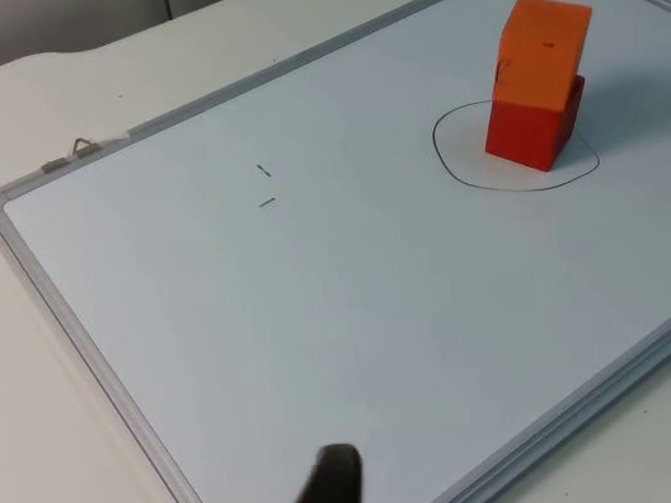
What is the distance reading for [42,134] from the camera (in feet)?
2.12

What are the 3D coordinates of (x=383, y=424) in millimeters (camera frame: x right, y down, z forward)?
(27, 98, 435)

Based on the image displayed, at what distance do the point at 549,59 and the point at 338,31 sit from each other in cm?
27.4

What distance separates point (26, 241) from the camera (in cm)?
55.1

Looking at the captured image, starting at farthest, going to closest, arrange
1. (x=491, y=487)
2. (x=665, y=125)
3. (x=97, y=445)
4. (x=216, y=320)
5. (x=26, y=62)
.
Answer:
(x=26, y=62)
(x=665, y=125)
(x=216, y=320)
(x=97, y=445)
(x=491, y=487)

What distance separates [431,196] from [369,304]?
10.8 cm

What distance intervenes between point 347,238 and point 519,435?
180 millimetres

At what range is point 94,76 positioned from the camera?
2.293ft

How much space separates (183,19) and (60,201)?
0.865 feet

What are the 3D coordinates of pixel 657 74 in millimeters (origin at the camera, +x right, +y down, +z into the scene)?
(265, -146, 646)

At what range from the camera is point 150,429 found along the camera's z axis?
442 mm

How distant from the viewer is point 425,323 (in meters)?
0.48

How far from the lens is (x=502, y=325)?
0.48 m

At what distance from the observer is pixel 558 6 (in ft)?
1.72

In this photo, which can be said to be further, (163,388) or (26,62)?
(26,62)

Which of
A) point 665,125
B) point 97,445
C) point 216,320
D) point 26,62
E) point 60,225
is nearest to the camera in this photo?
point 97,445

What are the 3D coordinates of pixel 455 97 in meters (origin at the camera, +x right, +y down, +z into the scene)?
(0.098, -0.125, 0.637)

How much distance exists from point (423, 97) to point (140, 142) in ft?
0.75

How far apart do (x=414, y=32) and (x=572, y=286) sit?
1.037ft

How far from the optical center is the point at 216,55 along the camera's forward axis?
0.71 m

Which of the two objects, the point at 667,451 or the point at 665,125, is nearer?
the point at 667,451

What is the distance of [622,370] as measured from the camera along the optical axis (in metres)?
0.45
